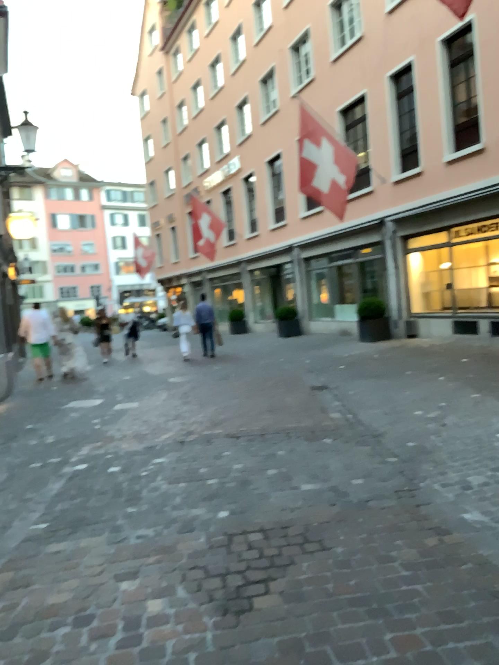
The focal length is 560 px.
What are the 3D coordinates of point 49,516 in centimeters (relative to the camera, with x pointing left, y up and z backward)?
(129, -124, -361)

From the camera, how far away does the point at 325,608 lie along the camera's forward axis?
2279mm

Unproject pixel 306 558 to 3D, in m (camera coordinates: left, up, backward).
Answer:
(-0.29, -1.14, -2.73)

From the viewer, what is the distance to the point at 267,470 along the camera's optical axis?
4.22m

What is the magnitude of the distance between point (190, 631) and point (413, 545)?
1229 mm

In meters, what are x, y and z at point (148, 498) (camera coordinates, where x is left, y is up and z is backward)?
(0.68, -1.18, -3.77)

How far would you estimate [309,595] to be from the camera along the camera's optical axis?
2.39 metres

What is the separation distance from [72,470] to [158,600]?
2.39 m

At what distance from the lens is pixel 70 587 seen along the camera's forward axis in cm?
264

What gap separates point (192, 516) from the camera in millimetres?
3393

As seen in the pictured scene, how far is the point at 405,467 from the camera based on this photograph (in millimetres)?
4062

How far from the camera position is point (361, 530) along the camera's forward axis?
303cm

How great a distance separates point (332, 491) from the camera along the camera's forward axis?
3.68 m

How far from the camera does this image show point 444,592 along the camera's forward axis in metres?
2.35
